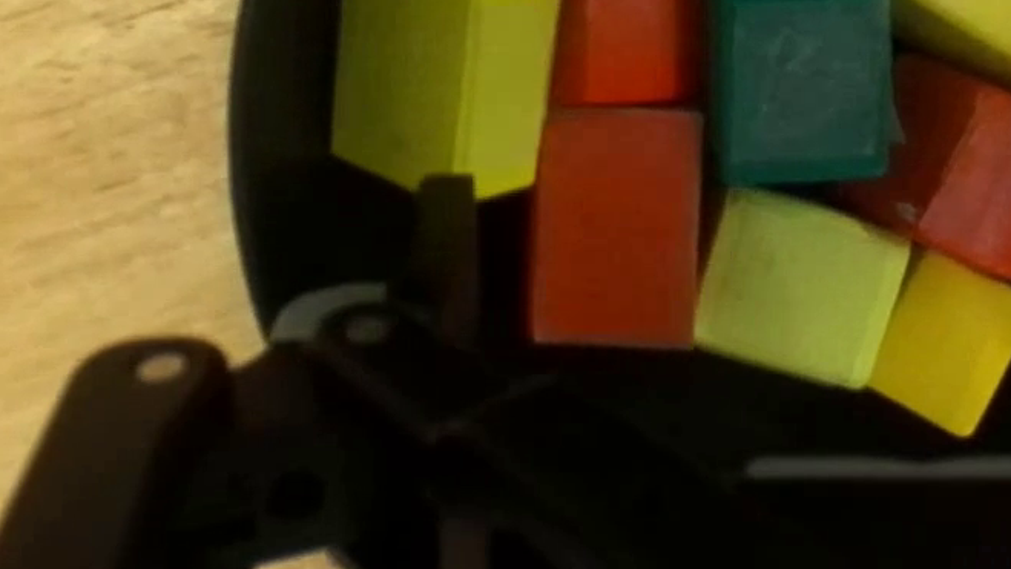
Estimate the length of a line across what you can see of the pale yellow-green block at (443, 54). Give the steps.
True size ≈ 3.2 cm
Endpoints: (339, 42), (549, 68)
Size in the image = √((549 - 339)² + (68 - 42)²) = 212 px
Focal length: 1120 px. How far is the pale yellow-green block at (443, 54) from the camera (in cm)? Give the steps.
Depth = focal length × true size / size in the image = 1120 × 3.2 / 212 = 16.9 cm
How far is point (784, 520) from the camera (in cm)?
7.8
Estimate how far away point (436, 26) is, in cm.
15.9
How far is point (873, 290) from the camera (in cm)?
19.1
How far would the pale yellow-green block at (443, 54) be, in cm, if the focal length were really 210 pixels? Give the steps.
Depth = focal length × true size / size in the image = 210 × 3.2 / 212 = 3.2 cm
